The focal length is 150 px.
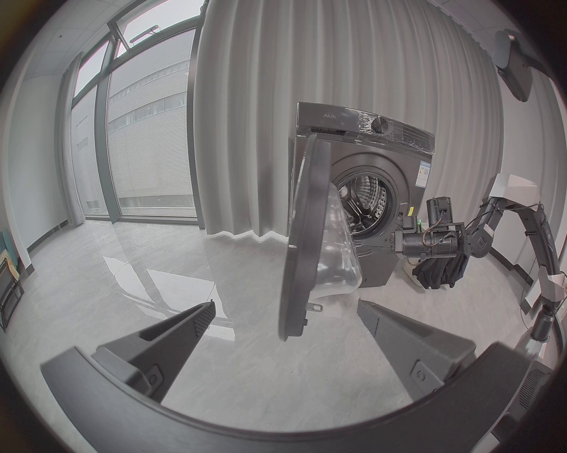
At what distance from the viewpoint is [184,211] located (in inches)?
55.32

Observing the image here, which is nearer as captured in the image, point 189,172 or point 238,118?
point 238,118

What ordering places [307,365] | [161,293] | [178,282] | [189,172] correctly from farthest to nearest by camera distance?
1. [189,172]
2. [178,282]
3. [161,293]
4. [307,365]

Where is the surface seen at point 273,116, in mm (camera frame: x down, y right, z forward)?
(-726, -66, 878)

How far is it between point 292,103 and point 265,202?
0.699m

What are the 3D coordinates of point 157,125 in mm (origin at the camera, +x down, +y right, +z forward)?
(-906, -1128, 976)

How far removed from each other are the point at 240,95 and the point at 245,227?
981 mm

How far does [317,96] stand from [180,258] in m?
1.411

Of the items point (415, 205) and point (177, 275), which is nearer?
point (415, 205)

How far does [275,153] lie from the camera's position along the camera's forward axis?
0.987 m

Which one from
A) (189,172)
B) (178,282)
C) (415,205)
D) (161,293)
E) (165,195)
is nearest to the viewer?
(415,205)

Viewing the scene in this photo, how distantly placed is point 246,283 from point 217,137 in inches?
38.13

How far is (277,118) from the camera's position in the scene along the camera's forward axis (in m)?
0.871

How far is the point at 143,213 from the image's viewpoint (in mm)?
1402

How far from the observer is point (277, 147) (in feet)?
3.149

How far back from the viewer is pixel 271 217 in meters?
1.218

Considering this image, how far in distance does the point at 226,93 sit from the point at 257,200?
780mm

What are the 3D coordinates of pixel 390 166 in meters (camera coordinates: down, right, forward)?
(-0.231, 0.411, 0.492)

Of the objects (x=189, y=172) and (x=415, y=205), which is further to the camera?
(x=189, y=172)

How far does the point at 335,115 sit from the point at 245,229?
1.033 m

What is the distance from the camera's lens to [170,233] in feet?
4.054

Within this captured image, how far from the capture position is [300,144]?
486mm

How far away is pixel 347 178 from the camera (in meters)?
0.526
